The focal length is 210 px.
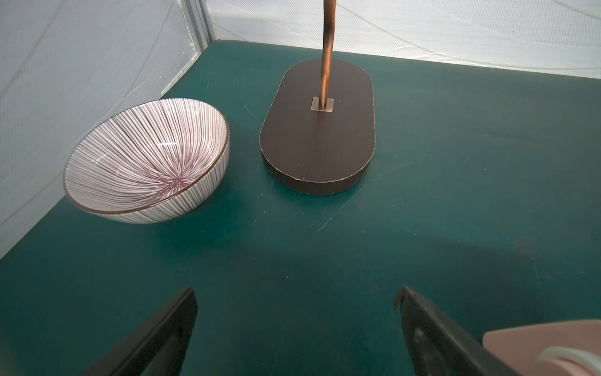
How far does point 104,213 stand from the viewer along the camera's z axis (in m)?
0.135

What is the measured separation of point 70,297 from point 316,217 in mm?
189

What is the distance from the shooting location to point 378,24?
323mm

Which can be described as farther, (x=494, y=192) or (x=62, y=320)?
(x=494, y=192)

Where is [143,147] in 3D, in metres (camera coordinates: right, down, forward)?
(-0.150, -0.031, 0.205)

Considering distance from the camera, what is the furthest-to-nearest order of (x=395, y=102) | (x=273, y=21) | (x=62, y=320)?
1. (x=273, y=21)
2. (x=395, y=102)
3. (x=62, y=320)

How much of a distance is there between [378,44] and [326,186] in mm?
285

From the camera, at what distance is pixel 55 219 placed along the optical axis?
0.614 ft

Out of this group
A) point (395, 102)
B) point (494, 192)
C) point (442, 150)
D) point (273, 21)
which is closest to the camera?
point (494, 192)

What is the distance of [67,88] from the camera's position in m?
0.232

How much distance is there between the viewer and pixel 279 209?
191 millimetres

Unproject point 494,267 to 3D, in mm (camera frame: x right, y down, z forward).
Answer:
(152, 62, 161)

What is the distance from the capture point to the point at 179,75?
1.231 ft

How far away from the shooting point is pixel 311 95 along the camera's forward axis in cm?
25.9

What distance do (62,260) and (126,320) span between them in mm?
78

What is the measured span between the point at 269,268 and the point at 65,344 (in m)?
0.135

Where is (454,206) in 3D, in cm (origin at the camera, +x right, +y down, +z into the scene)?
(14.3, 2.1, 19.2)

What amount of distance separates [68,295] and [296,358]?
0.167m

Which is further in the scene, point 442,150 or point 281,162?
point 442,150

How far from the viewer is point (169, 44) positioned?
1.157 feet

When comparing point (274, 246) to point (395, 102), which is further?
point (395, 102)

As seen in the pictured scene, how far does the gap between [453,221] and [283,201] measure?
15.0 cm

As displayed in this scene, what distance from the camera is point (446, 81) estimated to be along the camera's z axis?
31.9cm
